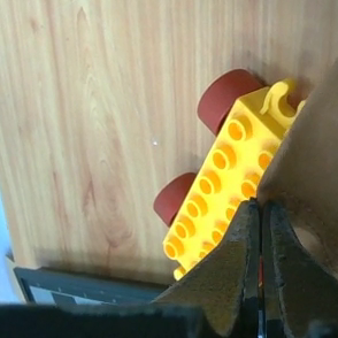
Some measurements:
Query: Work out which of the yellow toy brick @ x=231, y=176 and the point at x=128, y=55 is closer to the camera. Tell me briefly.
Result: the yellow toy brick @ x=231, y=176
Query: Work out which of the point at x=98, y=16 and the point at x=46, y=258 is closer to the camera. Tell me briefly.
Result: the point at x=98, y=16
Query: Work out which of the point at x=15, y=201 and the point at x=278, y=160 is closer to the camera. Tell me briefly.
Result: the point at x=278, y=160
Query: Work out which of the point at x=4, y=210 and the point at x=31, y=80 is closer to the camera. Tell me briefly.
Result: the point at x=31, y=80
